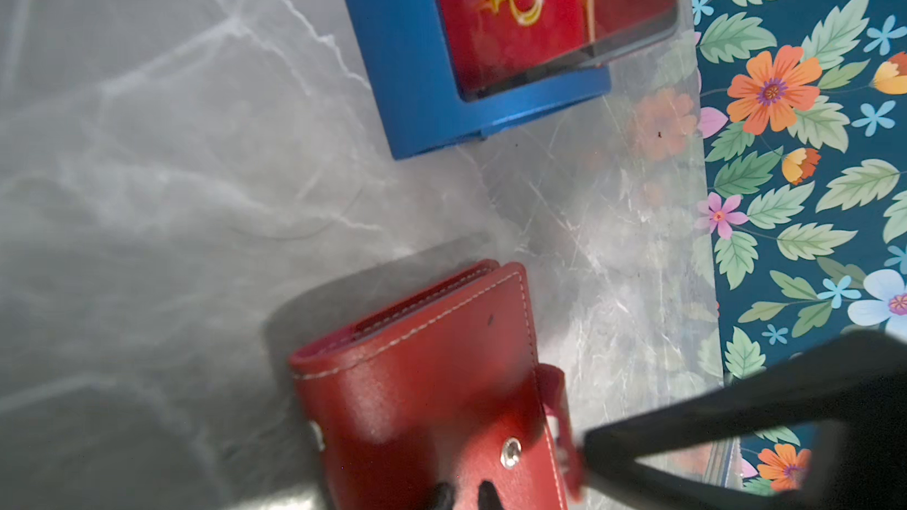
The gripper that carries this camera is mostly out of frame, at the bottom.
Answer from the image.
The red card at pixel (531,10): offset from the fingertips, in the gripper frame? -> right: 14 mm; up: 104 mm; forward: 43 mm
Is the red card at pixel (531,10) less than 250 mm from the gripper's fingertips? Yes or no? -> yes
